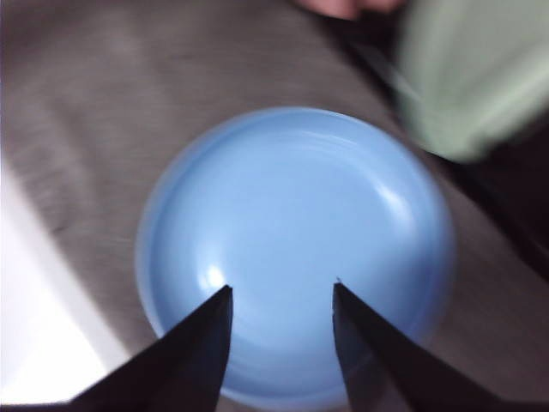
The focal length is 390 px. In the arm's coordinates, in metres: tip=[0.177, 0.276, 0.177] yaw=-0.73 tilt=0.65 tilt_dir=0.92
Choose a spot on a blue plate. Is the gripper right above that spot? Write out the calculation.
Blue plate: pixel (290, 201)
Going straight down, the gripper lands at: (293, 307)
Error right in the image: about -0.003 m
Error up in the image: about 0.075 m
Image right, in the arm's axes = (cos(yaw), sin(yaw)) = (cos(-0.73), sin(-0.73)) = (0.745, -0.667)
Image up, in the arm's axes = (-sin(yaw), cos(yaw)) = (0.667, 0.745)
Move = error right * image right + error up * image up = -0.003 * (0.745, -0.667) + 0.075 * (0.667, 0.745) = (0.048, 0.058) m
New position = tip + move = (0.177, 0.276) + (0.048, 0.058) = (0.225, 0.334) m
Distance to move = sqrt(0.048^2 + 0.058^2) = 0.075 m
Lined up (within 0.02 m)? 0.075 >= 0.02, so no
